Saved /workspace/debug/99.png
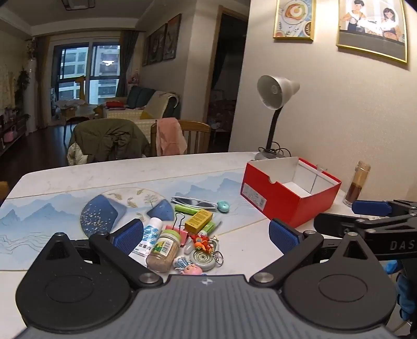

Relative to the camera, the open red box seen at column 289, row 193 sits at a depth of 443 millimetres.
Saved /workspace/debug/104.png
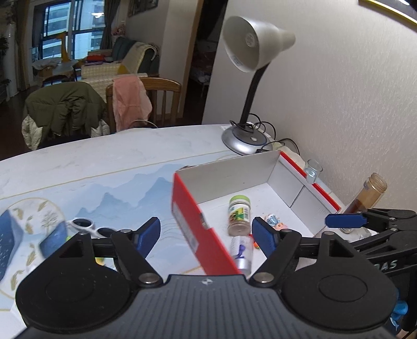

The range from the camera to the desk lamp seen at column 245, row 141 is 618 millimetres.
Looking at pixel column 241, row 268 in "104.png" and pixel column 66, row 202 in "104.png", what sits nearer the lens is pixel column 241, row 268 in "104.png".
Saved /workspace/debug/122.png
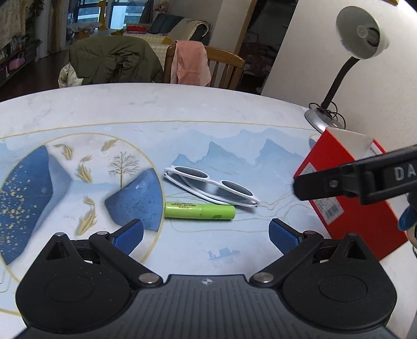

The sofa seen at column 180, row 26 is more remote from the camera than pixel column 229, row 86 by 660 millimetres.
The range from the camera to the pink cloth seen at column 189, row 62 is 904 millimetres.
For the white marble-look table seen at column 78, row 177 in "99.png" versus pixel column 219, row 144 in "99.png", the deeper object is pixel column 219, row 144 in "99.png".
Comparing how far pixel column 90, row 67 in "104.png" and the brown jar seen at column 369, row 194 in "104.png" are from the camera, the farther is pixel column 90, row 67 in "104.png".
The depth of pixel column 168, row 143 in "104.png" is 585 millimetres.
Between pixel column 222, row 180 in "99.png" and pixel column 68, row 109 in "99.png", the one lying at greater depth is pixel column 68, row 109 in "99.png".
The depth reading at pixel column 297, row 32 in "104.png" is 562 millimetres.
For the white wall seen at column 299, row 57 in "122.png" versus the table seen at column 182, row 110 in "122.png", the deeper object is the white wall.
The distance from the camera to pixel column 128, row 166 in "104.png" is 474 millimetres.
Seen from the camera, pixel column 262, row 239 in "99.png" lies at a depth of 438 millimetres.
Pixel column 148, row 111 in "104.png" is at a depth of 1115 millimetres.
